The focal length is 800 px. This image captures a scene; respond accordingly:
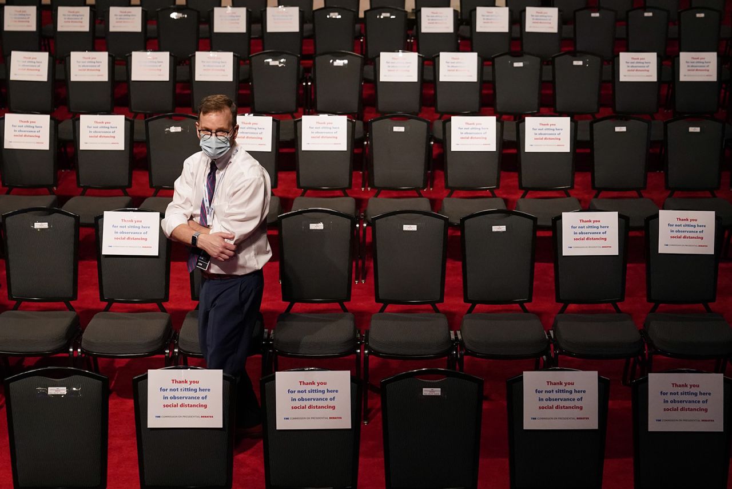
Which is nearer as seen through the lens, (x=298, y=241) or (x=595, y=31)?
(x=298, y=241)

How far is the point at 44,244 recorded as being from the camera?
14.5ft

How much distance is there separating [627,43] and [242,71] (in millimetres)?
3646

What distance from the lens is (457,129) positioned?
18.2 feet

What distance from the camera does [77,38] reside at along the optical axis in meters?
7.59

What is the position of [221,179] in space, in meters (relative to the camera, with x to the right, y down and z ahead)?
(-0.63, -0.29, 3.52)

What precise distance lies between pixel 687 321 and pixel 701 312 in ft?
1.67

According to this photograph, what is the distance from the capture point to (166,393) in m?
3.19

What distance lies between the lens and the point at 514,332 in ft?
13.9

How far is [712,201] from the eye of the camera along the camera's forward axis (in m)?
5.62

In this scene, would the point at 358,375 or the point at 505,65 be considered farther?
the point at 505,65

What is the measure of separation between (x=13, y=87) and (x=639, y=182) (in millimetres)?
4999

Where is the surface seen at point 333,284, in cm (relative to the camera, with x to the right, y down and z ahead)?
(-18, 22, 448)

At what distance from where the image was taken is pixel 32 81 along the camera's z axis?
6555 millimetres

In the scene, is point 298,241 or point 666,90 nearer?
point 298,241

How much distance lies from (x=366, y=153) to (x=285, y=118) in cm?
105

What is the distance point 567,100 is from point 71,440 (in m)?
4.78

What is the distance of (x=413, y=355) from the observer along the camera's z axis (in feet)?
13.5

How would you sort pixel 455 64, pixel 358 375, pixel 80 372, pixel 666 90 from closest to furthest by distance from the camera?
pixel 80 372 → pixel 358 375 → pixel 455 64 → pixel 666 90

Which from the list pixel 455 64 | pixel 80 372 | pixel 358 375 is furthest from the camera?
pixel 455 64

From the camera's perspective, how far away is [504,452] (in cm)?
399

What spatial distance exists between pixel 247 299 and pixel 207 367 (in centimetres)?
48

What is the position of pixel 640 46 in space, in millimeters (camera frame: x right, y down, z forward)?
(2586, -1869, 7555)
